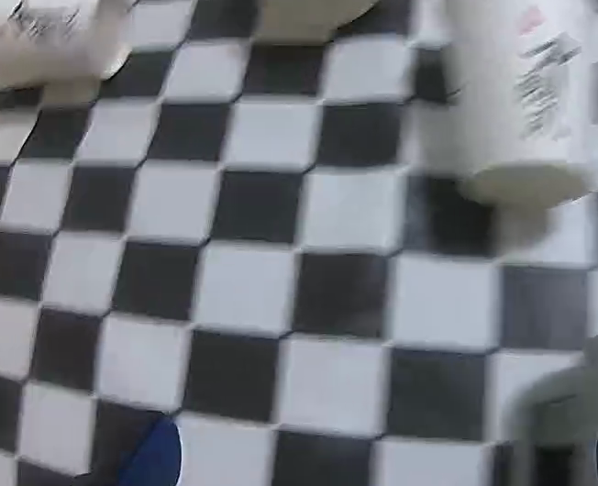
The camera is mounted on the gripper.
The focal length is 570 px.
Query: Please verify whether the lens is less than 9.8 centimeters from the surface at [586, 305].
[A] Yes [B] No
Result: [B]
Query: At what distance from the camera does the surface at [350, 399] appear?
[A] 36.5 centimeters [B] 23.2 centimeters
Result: [B]
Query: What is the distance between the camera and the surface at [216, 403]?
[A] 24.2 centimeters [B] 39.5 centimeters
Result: [A]
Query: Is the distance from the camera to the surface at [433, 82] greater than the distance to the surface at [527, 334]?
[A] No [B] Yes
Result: [B]
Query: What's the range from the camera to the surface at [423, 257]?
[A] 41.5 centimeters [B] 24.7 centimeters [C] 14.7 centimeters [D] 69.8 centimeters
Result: [B]
